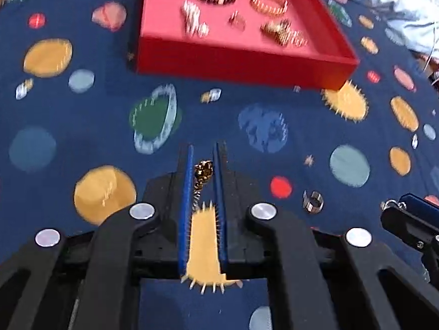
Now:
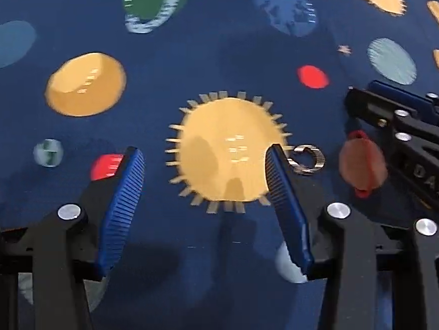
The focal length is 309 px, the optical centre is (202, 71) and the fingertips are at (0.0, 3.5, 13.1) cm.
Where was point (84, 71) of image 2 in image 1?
[102, 184]
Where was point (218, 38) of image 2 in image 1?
[207, 156]
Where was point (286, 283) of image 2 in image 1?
out of view
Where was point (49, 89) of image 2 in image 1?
[76, 198]
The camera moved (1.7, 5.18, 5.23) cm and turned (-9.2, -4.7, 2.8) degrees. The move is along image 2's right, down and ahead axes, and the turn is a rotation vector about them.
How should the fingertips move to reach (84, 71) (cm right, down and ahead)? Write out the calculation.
Same point in image 1: (102, 184)
Lens distortion: too large to triangulate
Depth by eye ≈ 17.5 cm
Right of the camera ≈ -7.1 cm
Down from the camera ≈ 0.0 cm
Offset = (right, down, depth) - fingertips = (-7.1, 0.0, 17.5) - (0.0, 3.5, 13.1) = (-7.1, -3.5, 4.4) cm
Between the fingers? no
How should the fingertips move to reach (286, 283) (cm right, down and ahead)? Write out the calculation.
Same point in image 1: out of view, so can't triangulate
Depth by eye ≈ 12.0 cm
Right of the camera ≈ 4.1 cm
Down from the camera ≈ 10.3 cm
Offset = (right, down, depth) - fingertips = (4.1, 10.3, 12.0) - (0.0, 3.5, 13.1) = (4.1, 6.8, -1.1) cm
Between the fingers? no
